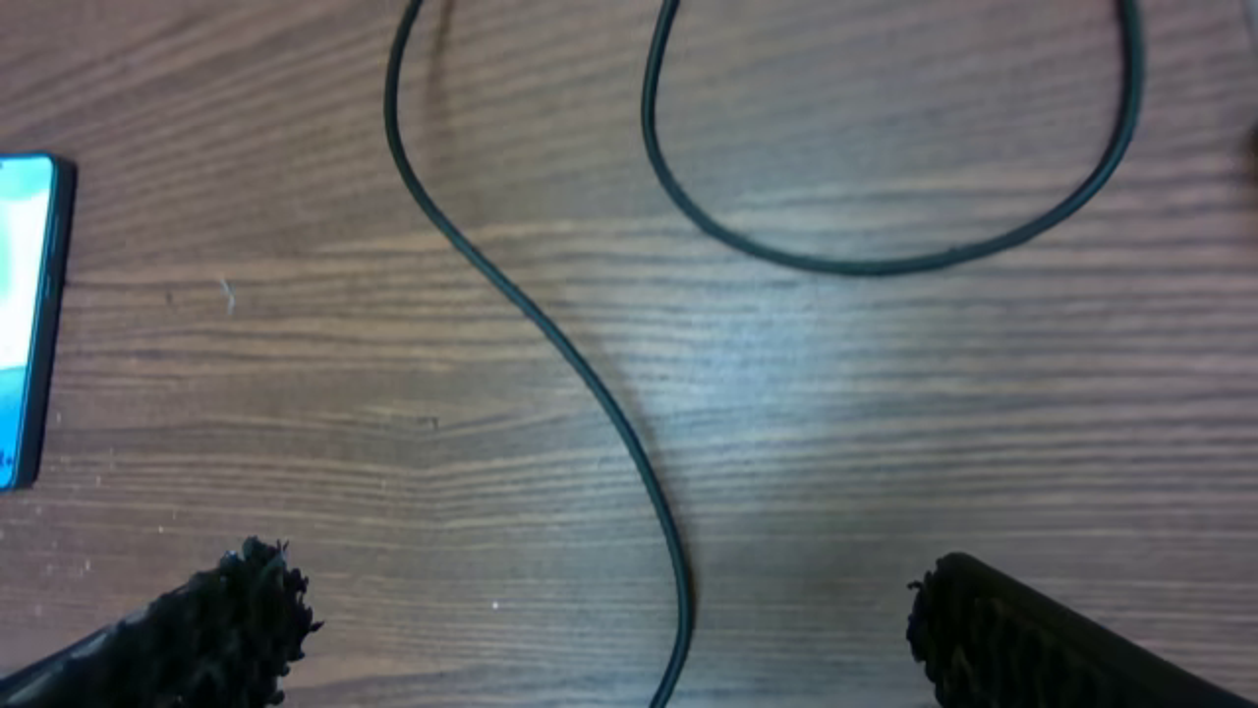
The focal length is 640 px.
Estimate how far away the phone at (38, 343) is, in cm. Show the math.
Real span ≈ 14.7 cm
Edge pixels: (38, 154), (38, 467)
Apparent span = 467 - 154 = 313 px
Depth = focal length × real span / apparent span = 640 × 14.7 / 313 = 30.1 cm
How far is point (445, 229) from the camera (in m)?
0.212
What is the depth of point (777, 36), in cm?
22.7
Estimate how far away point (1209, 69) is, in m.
0.193
